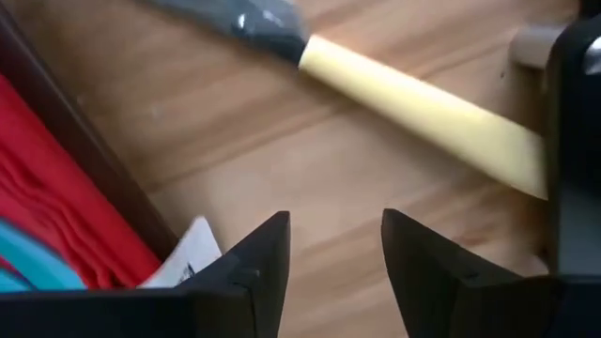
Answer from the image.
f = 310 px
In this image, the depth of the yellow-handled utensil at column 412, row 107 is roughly 9.2 centimeters.
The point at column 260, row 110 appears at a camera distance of 9.9 centimeters.
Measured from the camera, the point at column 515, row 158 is 9.8 centimeters away.
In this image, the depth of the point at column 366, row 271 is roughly 13.6 centimeters.
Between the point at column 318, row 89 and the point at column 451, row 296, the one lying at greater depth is the point at column 318, row 89.
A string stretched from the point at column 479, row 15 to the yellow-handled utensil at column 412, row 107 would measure 3.3 centimeters.
